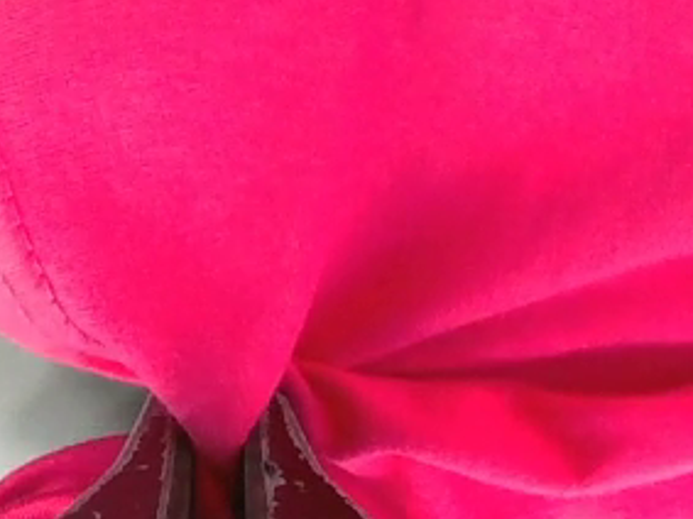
What is the depth value of the point at (304,8)? (Unit: inches) Depth: 4.4 in.
Compare the point at (74,6) with the point at (647,505): which one is closer to the camera? The nearer one is the point at (74,6).
Is it more than 2 in from the camera to the point at (689,40)? Return a boolean. true
From the camera, how far is the point at (182,108)? (Unit: inches) About 4.5 in from the camera.
What's the depth to the point at (461,451)? (Unit: inches) 5.4 in or so.
If I drew a straight line from the point at (451,211) to the point at (461,451), how long would it be? (Unit: inches) Estimated: 1.4 in.
